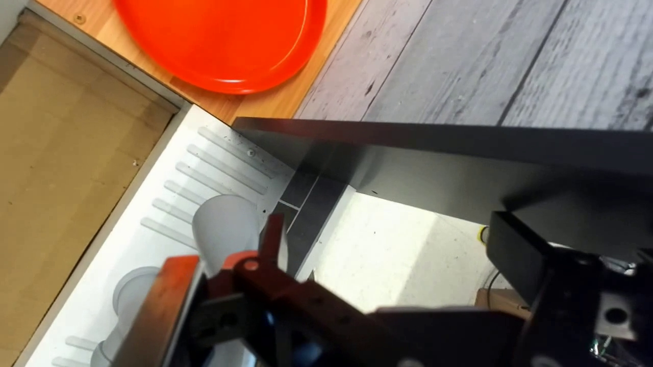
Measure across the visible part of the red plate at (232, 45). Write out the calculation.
Real size ≈ 14.5 cm
Edges: (141, 46), (315, 46)
Size in the image = 315 − 141 = 174 px
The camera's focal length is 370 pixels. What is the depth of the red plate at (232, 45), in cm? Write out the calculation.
Distance = focal length × real size / size in the image = 370 × 14.5 / 174 = 30.8 cm
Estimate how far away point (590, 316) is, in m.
0.09
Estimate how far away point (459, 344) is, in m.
0.09
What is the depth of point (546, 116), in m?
0.15
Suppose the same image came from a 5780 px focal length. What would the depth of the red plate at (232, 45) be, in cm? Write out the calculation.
Distance = focal length × real size / size in the image = 5780 × 14.5 / 174 = 481.7 cm
